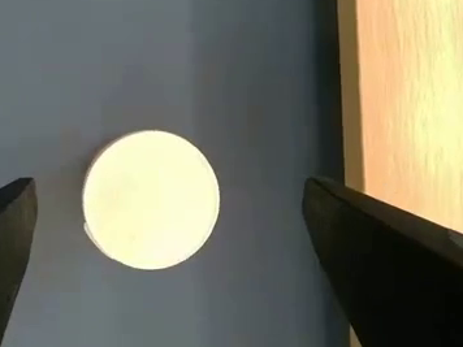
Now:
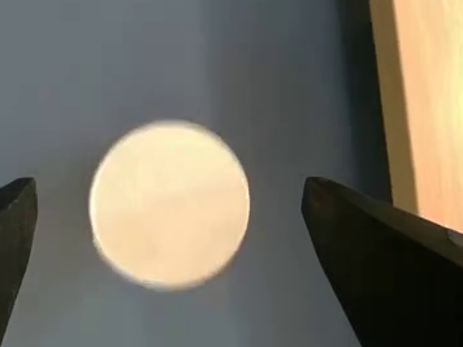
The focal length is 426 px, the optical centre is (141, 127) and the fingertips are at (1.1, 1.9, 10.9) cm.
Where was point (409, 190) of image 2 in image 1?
[358, 186]
